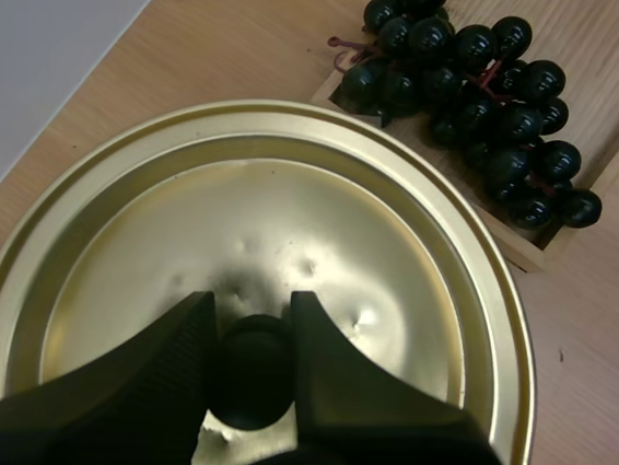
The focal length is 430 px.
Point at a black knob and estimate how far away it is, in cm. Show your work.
Location: (252, 369)
Endpoints: (250, 315), (250, 430)
Size in the image = 430 - 315 = 115 px
Real size: about 3.1 cm
Depth = focal length * real size / size in the image = 430 * 3.1 / 115 = 11.6 cm
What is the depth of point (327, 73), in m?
0.280
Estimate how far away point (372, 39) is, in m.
0.281
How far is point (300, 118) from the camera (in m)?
0.142
